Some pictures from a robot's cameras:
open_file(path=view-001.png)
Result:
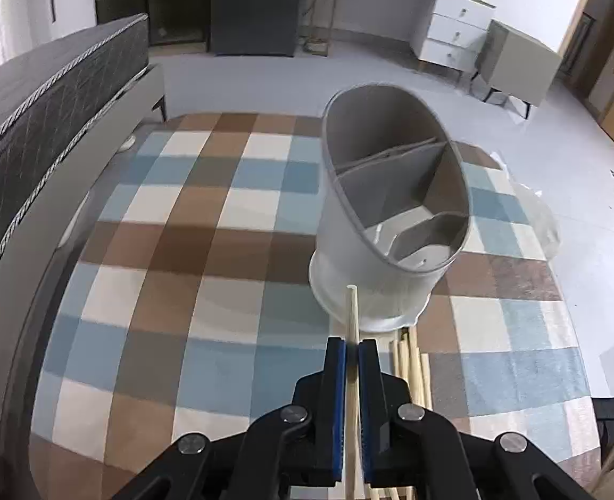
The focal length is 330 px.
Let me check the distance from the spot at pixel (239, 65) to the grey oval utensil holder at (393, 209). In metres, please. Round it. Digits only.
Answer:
1.61
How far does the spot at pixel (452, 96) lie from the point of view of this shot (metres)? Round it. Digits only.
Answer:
1.49
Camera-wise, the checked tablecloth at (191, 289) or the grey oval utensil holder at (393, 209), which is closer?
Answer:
grey oval utensil holder
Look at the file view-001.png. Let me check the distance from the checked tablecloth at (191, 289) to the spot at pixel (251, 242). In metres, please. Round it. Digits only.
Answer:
0.08
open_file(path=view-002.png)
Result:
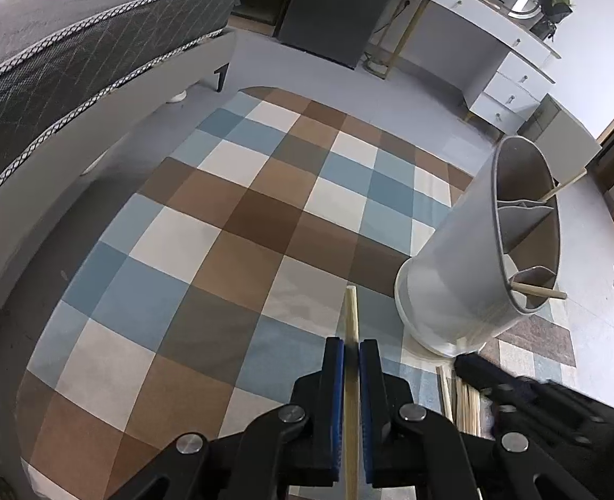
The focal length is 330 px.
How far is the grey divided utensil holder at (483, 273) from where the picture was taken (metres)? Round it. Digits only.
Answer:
0.20
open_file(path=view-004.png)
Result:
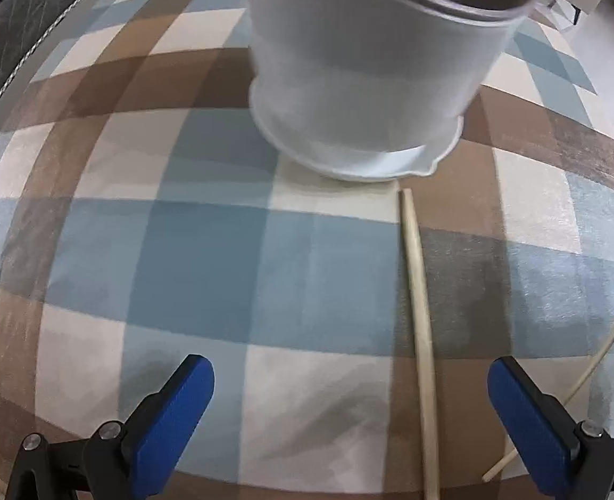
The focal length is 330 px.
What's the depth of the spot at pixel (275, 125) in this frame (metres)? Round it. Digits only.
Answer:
0.15
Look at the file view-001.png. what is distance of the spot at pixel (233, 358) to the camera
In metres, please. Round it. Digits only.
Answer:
0.26
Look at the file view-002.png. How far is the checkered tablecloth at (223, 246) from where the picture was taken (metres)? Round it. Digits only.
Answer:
0.28
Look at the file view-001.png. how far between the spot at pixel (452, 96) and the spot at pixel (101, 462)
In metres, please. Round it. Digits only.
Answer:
1.89
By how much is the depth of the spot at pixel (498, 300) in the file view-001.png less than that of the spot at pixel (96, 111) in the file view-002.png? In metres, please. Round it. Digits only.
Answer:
0.20
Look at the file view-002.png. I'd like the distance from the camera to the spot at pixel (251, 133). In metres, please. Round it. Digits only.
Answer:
0.39
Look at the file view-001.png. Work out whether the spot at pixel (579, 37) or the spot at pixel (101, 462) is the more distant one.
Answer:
spot at pixel (579, 37)
